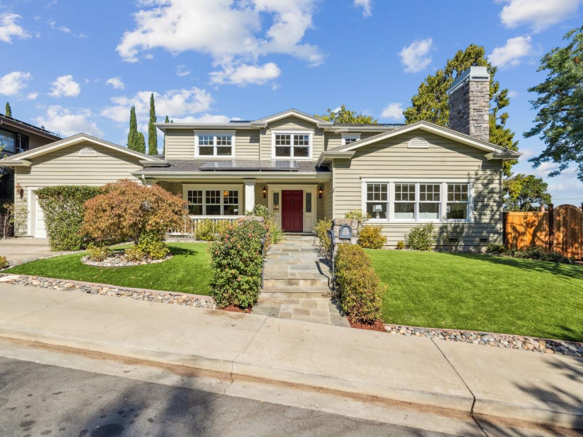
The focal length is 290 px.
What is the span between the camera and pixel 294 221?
15.9m

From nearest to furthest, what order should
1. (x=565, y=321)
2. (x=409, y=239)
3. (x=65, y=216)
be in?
(x=565, y=321) < (x=65, y=216) < (x=409, y=239)

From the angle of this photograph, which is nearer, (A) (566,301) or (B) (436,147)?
(A) (566,301)

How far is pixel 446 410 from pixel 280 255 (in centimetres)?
628

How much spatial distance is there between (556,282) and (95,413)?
9403 millimetres

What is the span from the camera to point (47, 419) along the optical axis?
2.68 metres

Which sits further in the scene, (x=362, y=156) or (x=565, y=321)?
(x=362, y=156)

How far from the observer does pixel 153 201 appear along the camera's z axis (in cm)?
809

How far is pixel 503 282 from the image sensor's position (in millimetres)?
6857

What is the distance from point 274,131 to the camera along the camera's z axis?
15.9 metres

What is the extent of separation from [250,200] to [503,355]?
11.0 metres

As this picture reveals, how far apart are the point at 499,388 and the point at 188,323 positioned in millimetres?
4438

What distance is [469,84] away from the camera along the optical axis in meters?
12.5

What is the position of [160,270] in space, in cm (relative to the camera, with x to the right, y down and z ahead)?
(-331, 132, 729)

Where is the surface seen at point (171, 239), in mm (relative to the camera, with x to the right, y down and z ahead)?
(-5329, 921, 12837)

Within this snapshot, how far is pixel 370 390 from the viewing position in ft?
10.9

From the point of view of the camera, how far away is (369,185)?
12.5 metres

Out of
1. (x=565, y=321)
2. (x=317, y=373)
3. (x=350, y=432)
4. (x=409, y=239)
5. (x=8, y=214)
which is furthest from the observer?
(x=8, y=214)

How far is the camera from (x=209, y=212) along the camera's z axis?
15.8 metres

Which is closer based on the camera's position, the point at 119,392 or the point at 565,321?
the point at 119,392

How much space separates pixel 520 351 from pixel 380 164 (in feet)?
29.9

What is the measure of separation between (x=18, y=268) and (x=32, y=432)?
7105 millimetres

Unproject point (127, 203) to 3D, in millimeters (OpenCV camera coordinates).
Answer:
(-4353, -394, 7695)
